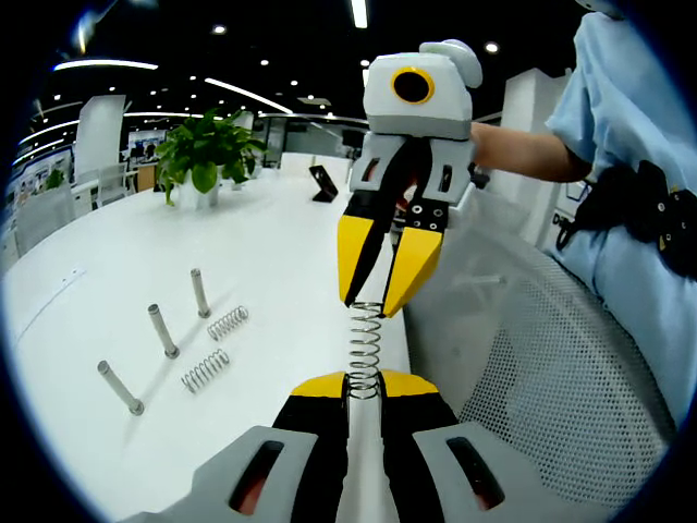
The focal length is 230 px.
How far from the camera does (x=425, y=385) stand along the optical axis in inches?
3.36

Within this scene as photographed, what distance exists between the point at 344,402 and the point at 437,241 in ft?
0.284

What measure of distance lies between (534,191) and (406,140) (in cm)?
186.4

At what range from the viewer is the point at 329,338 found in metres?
0.242

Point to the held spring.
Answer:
(366, 343)

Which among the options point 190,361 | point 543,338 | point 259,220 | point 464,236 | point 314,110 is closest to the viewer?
point 543,338

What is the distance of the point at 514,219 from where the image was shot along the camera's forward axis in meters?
0.996

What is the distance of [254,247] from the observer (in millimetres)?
401

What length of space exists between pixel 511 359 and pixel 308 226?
0.503 meters

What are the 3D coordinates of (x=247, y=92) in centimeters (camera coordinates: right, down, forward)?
(-264.5, -416.6, 393.1)

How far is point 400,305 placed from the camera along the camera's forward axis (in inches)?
4.41

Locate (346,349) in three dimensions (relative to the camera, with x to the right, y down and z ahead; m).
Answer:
(-0.011, 0.088, 0.232)

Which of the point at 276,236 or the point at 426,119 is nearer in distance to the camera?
the point at 426,119

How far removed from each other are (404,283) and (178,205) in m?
0.759

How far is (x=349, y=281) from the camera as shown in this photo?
0.121 meters

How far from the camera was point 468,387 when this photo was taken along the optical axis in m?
0.187

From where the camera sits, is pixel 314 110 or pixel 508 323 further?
pixel 314 110

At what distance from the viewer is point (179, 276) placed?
275mm
